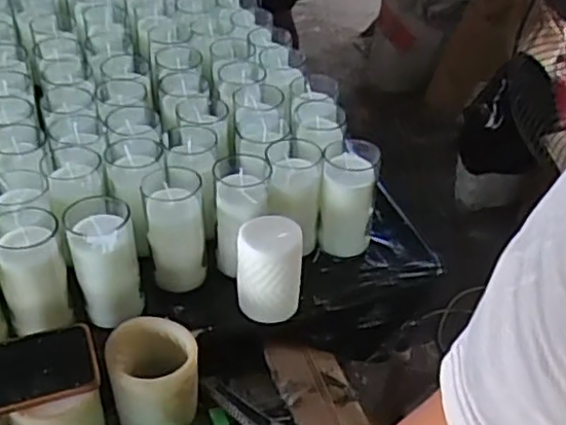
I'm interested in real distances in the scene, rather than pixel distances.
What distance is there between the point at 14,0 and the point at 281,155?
0.55 metres

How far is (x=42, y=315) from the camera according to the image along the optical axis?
671 millimetres

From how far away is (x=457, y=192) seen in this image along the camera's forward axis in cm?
216.4

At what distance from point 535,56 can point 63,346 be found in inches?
75.16

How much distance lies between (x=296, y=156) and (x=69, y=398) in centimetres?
38.5

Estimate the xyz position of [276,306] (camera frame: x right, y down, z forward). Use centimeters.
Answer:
(-0.7, 10.4, 72.6)

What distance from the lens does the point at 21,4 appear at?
3.409 ft

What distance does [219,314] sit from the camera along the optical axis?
742 mm

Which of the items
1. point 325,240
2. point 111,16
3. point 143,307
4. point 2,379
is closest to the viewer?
point 2,379

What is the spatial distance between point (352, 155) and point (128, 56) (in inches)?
14.54

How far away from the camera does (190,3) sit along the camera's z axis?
110.1 cm

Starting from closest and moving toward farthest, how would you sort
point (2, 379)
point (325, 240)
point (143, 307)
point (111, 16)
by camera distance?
point (2, 379), point (143, 307), point (325, 240), point (111, 16)

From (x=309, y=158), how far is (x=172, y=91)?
223mm

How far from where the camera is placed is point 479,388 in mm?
298

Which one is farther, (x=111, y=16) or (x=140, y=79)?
(x=111, y=16)

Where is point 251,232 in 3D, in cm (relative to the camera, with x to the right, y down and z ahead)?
(-3.4, 2.2, 71.1)

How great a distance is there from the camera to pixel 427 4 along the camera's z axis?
2681 millimetres

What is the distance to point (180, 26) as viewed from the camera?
1.03m

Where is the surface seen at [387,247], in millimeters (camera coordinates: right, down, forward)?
(133, 46, 852)

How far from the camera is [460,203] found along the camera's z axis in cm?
214.2

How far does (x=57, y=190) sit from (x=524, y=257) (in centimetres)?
56.0

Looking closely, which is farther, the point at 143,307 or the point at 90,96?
the point at 90,96

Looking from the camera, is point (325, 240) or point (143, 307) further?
point (325, 240)
